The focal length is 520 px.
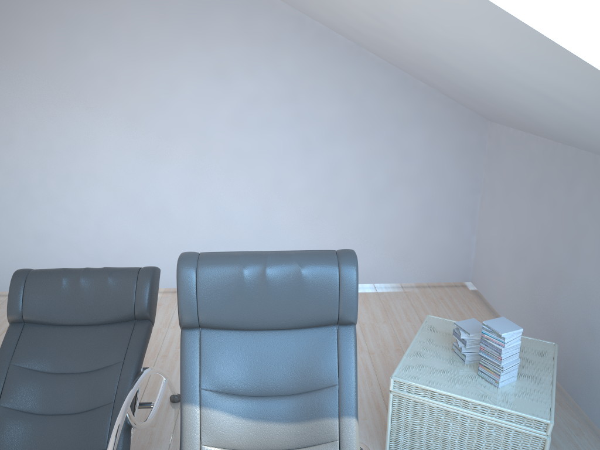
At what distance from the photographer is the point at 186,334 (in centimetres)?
208

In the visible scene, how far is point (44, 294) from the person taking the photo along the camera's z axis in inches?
105

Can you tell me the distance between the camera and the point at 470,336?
104 inches

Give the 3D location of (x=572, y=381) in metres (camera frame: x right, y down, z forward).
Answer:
(1.66, 0.95, 3.16)

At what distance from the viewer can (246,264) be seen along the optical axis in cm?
208

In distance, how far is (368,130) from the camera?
429 centimetres

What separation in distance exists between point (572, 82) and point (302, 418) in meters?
1.51

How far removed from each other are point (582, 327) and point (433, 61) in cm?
177

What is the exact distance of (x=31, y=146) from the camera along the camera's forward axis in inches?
165

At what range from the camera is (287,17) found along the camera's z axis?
3.99m

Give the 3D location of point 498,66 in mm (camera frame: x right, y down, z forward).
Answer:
(772, -615, 2017)

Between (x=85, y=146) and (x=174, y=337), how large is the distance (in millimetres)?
1710

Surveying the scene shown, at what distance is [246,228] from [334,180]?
2.84 ft

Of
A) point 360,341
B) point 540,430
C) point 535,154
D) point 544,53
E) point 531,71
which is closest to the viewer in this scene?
point 544,53

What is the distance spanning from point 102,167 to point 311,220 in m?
1.79

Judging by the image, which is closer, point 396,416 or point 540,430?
point 540,430

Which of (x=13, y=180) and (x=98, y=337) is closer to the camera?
(x=98, y=337)

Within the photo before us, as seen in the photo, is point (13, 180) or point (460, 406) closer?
point (460, 406)

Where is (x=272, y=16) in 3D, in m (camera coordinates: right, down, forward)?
(-0.21, -1.60, 3.98)

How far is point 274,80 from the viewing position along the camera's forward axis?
4.13 m

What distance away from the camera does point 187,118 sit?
4.19 meters

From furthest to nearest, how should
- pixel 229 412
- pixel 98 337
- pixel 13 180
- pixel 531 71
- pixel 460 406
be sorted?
pixel 13 180 → pixel 98 337 → pixel 460 406 → pixel 229 412 → pixel 531 71

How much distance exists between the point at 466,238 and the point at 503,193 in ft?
2.22
